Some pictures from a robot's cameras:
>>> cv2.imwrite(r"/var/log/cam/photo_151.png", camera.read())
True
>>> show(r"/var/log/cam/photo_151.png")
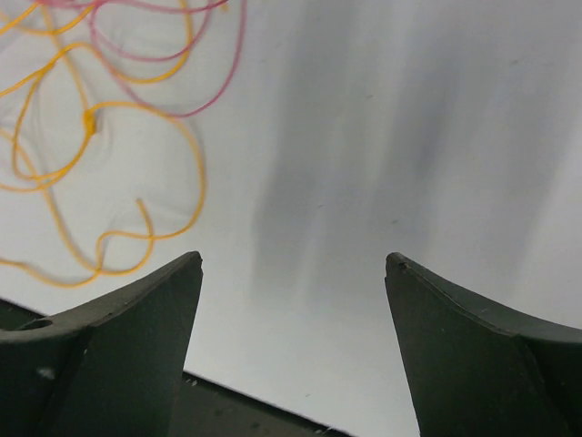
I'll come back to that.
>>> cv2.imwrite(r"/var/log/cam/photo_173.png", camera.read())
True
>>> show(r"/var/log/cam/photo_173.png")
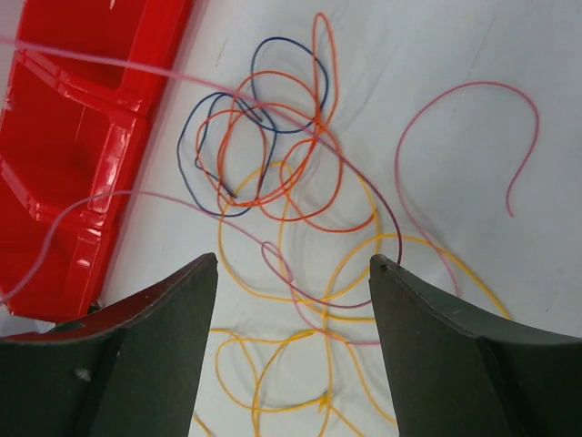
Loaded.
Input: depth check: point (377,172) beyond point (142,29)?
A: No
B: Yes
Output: A
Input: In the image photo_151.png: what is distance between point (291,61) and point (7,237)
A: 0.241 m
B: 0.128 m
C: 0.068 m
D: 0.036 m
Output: A
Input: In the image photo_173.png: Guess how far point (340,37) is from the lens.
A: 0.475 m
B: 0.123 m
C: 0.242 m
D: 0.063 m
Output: C
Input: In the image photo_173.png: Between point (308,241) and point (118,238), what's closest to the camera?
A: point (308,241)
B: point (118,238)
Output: A
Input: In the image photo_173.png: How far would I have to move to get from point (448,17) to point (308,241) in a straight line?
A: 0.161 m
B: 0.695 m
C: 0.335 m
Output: A
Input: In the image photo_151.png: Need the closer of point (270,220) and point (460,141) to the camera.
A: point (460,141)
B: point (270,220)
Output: A
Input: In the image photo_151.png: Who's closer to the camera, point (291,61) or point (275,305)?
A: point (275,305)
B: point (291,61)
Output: B
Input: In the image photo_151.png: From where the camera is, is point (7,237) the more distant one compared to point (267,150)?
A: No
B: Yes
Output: B
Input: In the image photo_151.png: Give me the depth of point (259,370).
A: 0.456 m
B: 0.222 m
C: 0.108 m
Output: B
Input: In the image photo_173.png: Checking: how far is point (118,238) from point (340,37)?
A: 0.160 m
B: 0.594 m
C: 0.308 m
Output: C
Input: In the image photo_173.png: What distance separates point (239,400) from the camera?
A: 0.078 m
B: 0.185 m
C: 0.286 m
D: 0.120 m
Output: C
